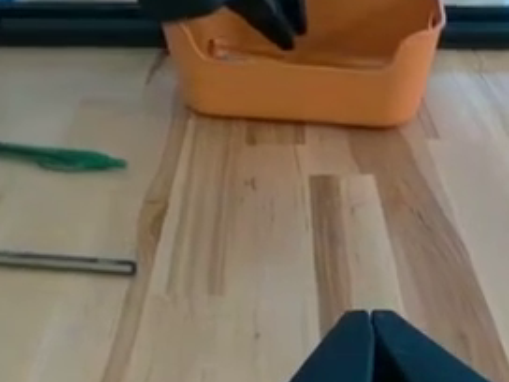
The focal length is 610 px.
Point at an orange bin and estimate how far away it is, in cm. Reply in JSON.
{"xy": [350, 77], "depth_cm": 42.6}
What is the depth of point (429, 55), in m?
0.422
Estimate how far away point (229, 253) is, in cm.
34.1
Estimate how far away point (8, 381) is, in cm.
26.7
